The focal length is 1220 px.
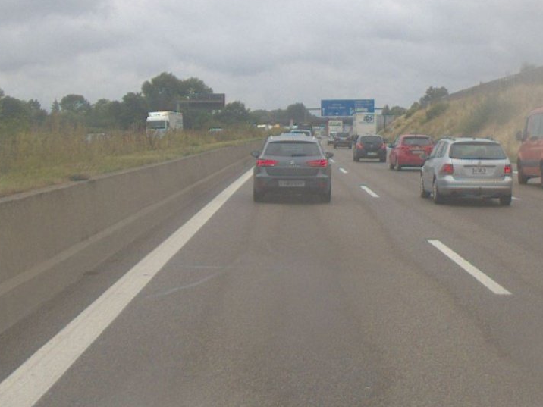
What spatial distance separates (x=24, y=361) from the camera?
326 inches

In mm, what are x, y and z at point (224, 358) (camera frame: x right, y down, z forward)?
(-320, 1005, 8434)

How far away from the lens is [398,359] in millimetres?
8410

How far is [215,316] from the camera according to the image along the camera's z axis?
34.4ft

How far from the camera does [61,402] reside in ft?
23.0

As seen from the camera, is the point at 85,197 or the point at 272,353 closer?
the point at 272,353

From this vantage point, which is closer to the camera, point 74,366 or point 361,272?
point 74,366

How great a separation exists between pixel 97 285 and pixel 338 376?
488 cm

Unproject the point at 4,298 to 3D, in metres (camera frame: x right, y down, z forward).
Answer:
(-2.00, 0.68, 9.35)

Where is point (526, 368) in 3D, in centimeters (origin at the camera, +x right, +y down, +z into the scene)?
(169, 104, 812)

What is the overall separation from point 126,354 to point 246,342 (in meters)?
0.94

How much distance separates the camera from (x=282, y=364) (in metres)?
8.19

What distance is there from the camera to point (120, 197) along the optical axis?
53.7 ft

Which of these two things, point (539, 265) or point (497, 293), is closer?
point (497, 293)

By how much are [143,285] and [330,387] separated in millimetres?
5140

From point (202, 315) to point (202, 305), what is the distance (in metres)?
0.70

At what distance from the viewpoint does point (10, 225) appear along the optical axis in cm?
1002

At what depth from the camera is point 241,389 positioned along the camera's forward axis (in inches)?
295

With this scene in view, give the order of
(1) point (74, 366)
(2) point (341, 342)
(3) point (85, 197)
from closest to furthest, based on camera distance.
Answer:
(1) point (74, 366)
(2) point (341, 342)
(3) point (85, 197)

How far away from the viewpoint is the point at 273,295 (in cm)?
1180

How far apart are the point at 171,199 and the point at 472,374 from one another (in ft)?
49.2

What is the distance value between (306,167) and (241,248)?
8901 millimetres

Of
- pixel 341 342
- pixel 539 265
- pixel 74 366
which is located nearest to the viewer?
pixel 74 366
